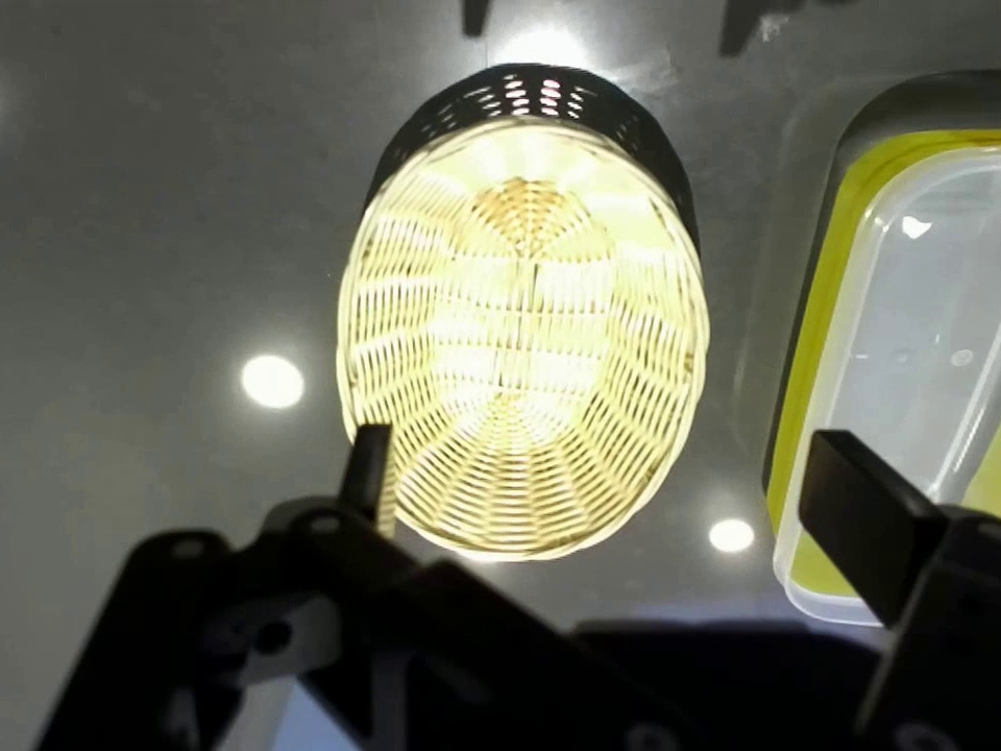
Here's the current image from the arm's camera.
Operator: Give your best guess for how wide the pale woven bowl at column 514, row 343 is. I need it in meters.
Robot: 0.162 m
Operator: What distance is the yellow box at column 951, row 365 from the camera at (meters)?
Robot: 0.372 m
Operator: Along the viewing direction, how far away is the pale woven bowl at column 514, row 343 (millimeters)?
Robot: 396 mm
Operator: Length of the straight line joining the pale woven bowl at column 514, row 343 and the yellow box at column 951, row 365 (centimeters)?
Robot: 21.2 cm
